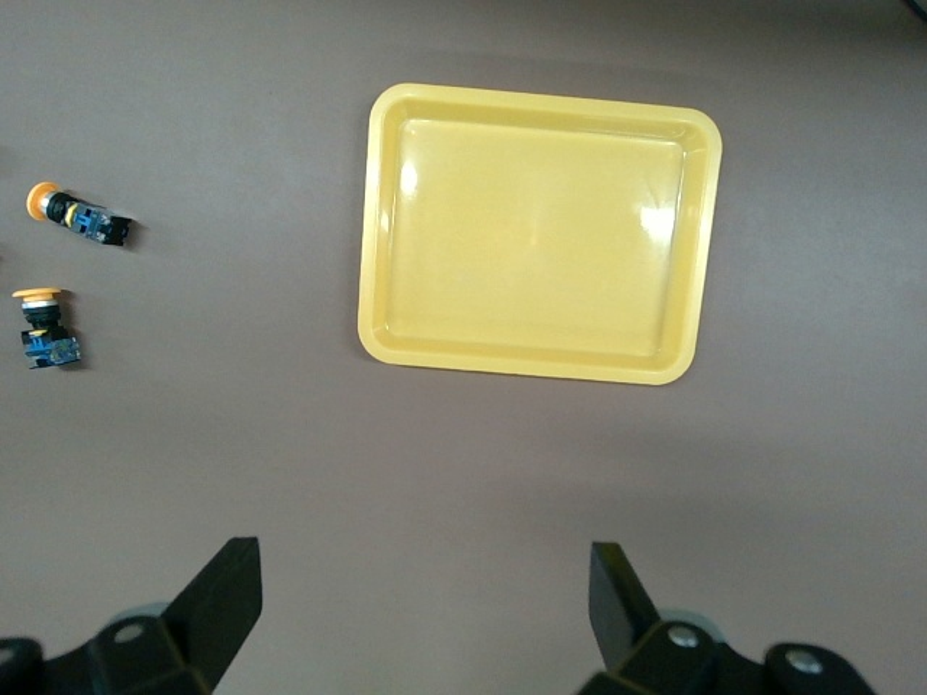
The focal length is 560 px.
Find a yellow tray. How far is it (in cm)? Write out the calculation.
Location: (535, 97)
Edge pixels: (363, 220), (709, 251)
Span in the image = sqrt((709 - 363)^2 + (251 - 220)^2) = 347 px
True span ≈ 33.7 cm
Distance from the camera = focal length * true span / span in the image = 560 * 33.7 / 347 = 54.4 cm
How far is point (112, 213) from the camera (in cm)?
55.2
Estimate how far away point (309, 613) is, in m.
0.617
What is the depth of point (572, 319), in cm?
57.3
